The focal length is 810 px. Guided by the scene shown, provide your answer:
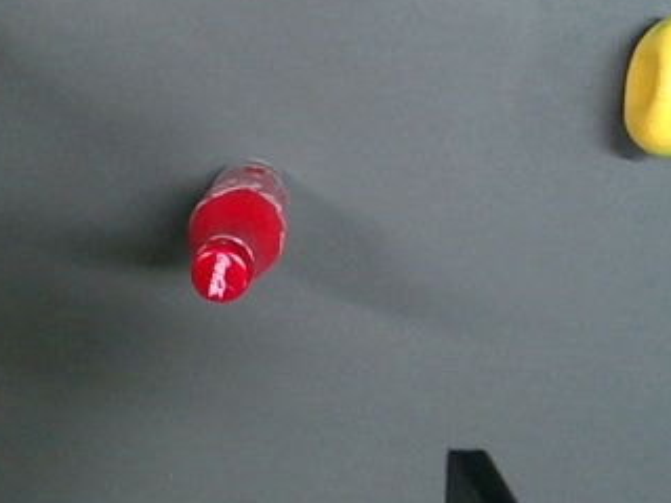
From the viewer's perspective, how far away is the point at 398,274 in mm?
573

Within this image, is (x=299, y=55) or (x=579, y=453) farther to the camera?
(x=579, y=453)

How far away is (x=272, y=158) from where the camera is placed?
54.9cm

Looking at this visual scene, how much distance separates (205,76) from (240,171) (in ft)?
0.247

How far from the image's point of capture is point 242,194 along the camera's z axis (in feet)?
1.431

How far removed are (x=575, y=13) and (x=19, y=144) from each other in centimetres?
38.2

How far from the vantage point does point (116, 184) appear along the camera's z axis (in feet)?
1.802

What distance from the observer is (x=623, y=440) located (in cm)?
61.0

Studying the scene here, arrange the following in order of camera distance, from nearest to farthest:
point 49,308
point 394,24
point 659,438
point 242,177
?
point 242,177 → point 394,24 → point 49,308 → point 659,438

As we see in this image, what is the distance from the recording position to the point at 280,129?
54.4 centimetres

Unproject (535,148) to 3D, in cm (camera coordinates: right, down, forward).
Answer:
(13.2, -7.0, 55.4)

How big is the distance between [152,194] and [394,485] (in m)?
0.275

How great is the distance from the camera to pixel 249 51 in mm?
530

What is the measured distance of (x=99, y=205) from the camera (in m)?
0.553

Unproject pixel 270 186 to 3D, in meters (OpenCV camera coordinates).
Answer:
(-0.040, -0.040, 0.490)

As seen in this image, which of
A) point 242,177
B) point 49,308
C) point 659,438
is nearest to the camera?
point 242,177

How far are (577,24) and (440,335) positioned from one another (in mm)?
228

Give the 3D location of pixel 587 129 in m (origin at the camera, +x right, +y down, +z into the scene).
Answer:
(0.166, -0.082, 0.552)

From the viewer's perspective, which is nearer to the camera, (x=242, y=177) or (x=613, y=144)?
(x=242, y=177)

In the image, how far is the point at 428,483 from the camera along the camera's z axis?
614 millimetres

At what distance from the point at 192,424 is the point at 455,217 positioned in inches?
9.47

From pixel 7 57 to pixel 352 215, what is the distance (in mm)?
260

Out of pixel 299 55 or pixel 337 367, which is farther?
pixel 337 367
